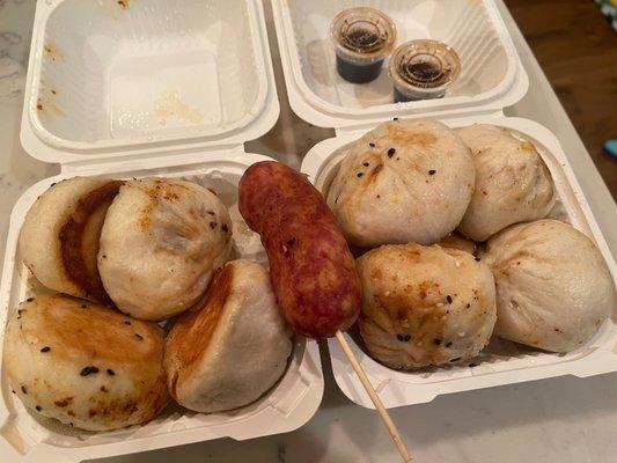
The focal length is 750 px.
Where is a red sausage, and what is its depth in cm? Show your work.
Location: (301, 249)
Endpoints: (262, 163), (336, 330)
Apparent span = sqrt((336 - 262)**2 + (330 - 163)**2) = 183 px
Actual span ~ 8.6 cm
Distance = focal length * actual span / apparent span = 750 * 8.6 / 183 = 35.2 cm
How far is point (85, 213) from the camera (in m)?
0.38
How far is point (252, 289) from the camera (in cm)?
36.2
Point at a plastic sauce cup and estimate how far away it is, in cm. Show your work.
Location: (361, 43)
Endpoints: (355, 82), (366, 7)
Apparent span = sqrt((366 - 355)**2 + (82 - 7)**2) = 76 px
Actual span ~ 5.3 cm
Distance = focal length * actual span / apparent span = 750 * 5.3 / 76 = 52.3 cm
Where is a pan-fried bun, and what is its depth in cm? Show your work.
Location: (228, 343)
Endpoints: (195, 410), (264, 269)
Apparent span = sqrt((264 - 195)**2 + (410 - 269)**2) = 157 px
Actual span ~ 7.6 cm
Distance = focal length * actual span / apparent span = 750 * 7.6 / 157 = 36.3 cm
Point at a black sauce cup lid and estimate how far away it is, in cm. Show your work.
Location: (424, 66)
Endpoints: (389, 68), (460, 65)
Apparent span = sqrt((460 - 389)**2 + (68 - 65)**2) = 71 px
Actual span ~ 4.8 cm
Distance = focal length * actual span / apparent span = 750 * 4.8 / 71 = 50.7 cm
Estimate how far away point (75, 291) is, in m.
0.38
